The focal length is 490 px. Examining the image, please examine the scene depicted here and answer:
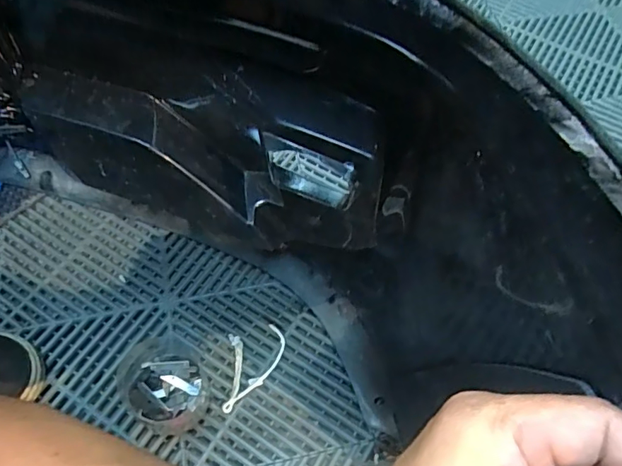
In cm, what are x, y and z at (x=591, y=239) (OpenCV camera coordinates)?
(10.1, 0.2, 18.0)

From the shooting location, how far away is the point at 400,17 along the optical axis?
20.4cm

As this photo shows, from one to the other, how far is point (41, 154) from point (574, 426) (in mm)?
685

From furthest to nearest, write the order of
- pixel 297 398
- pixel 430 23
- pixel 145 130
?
pixel 297 398 → pixel 145 130 → pixel 430 23

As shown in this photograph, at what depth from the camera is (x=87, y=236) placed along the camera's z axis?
2.045ft

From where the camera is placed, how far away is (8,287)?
588 millimetres

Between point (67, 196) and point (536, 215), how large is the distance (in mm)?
599

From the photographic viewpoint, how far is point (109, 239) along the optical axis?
621 millimetres

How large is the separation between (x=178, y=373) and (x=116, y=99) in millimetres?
282

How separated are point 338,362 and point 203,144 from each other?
0.941ft

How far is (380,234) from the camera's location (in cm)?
45.0

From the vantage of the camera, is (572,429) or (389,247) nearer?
(572,429)

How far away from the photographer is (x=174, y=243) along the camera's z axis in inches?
24.60

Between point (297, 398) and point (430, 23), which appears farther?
point (297, 398)

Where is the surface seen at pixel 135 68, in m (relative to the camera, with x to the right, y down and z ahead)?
(-0.163, -0.153, 0.452)

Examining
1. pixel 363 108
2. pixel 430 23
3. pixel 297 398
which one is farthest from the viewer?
pixel 297 398

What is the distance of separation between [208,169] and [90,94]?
5.33 inches

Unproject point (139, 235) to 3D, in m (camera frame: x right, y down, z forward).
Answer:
(-0.221, 0.003, 0.627)

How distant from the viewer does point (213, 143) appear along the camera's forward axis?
473 millimetres

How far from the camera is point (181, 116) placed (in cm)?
46.4

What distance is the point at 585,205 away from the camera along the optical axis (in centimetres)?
17.6

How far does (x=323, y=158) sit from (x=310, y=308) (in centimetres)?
28.1
